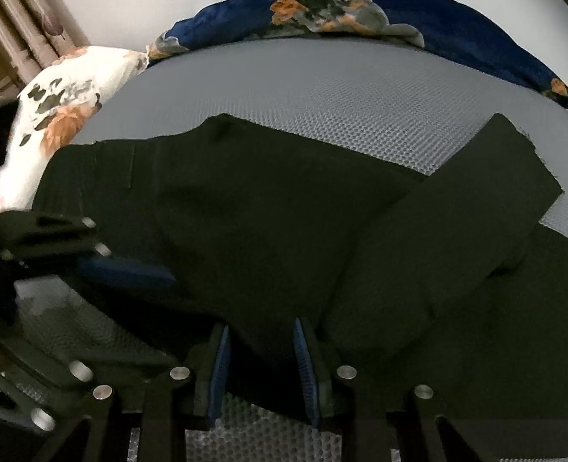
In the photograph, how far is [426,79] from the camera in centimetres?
28.0

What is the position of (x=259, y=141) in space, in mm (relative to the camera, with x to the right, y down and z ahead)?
(-21, -84, 235)

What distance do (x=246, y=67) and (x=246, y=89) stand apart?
0.088 m

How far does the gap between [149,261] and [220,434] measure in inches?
5.57

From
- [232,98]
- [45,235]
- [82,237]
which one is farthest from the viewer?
[232,98]

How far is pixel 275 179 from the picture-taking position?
0.210 m

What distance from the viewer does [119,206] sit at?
8.67 inches

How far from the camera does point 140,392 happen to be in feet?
0.206

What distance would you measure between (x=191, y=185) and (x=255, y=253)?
87 mm

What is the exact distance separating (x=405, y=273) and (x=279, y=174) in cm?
12.6

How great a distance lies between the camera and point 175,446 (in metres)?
0.042

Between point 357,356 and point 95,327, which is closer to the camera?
point 357,356

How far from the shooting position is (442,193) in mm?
160

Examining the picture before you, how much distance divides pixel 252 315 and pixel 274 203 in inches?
3.36

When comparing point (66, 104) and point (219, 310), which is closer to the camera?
point (219, 310)

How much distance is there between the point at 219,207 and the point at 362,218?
10.9 centimetres

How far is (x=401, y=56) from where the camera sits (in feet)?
1.070

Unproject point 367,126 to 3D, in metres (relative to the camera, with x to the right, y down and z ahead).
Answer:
(0.084, -0.105, 0.239)

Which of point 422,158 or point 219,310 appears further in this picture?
point 422,158

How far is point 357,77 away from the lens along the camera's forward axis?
0.298 m

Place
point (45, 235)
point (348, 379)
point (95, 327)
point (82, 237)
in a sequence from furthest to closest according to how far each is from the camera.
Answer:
point (95, 327)
point (82, 237)
point (45, 235)
point (348, 379)

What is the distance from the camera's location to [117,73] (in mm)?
506

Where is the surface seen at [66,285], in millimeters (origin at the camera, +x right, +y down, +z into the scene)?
(-236, 54, 208)
